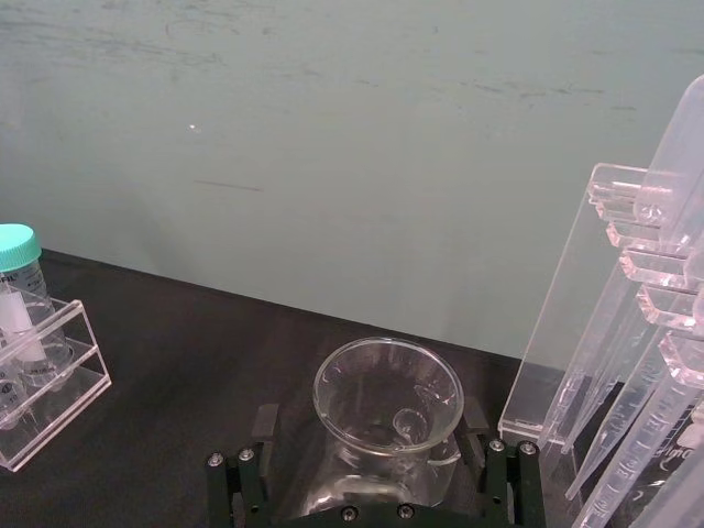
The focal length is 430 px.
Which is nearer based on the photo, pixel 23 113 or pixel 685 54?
pixel 685 54

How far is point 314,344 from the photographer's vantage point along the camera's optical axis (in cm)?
35.2

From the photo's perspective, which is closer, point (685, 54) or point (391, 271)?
point (685, 54)

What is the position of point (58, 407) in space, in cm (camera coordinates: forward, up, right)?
(27.8, -9.2, -18.9)

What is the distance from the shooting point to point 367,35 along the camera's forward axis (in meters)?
0.494

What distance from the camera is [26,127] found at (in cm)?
71.5

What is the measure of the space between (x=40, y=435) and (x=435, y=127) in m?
0.479

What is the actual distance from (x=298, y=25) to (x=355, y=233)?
0.284 meters

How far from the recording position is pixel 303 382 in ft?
1.049

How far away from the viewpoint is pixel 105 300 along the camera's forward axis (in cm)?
38.4

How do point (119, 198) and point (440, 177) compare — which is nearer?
point (440, 177)

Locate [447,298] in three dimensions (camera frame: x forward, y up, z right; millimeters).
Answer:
(668, -52, 149)

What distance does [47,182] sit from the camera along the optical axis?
77.1 centimetres

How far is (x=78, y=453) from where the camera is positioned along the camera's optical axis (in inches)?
10.34

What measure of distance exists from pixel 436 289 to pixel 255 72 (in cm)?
39.8

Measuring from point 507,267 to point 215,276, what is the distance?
1.639 feet

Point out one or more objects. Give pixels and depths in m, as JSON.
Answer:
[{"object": "pipette stand", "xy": [616, 309], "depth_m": 0.186}]

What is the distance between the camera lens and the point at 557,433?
0.259m
